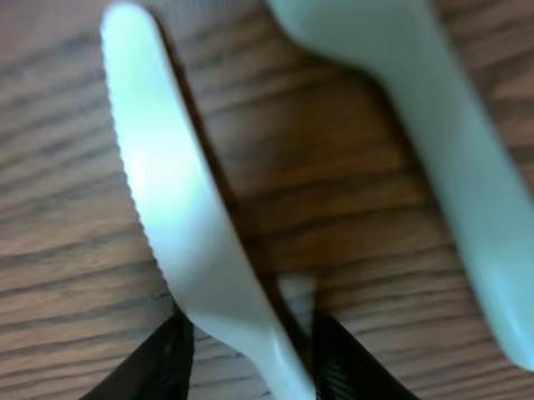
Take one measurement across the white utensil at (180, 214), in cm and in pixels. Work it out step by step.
Real size: about 1.8 cm
Opposite edges: (146, 230), (219, 198)
Size in the image = sqrt((219 - 146)^2 + (230 - 198)^2) = 80 px
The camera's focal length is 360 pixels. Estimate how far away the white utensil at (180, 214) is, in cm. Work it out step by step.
Depth = focal length * real size / size in the image = 360 * 1.8 / 80 = 8.1 cm
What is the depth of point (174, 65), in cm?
7.1
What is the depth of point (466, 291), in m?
0.092
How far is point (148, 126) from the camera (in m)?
0.071
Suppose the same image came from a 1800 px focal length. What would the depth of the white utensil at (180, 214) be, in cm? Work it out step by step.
Depth = focal length * real size / size in the image = 1800 * 1.8 / 80 = 40.5 cm
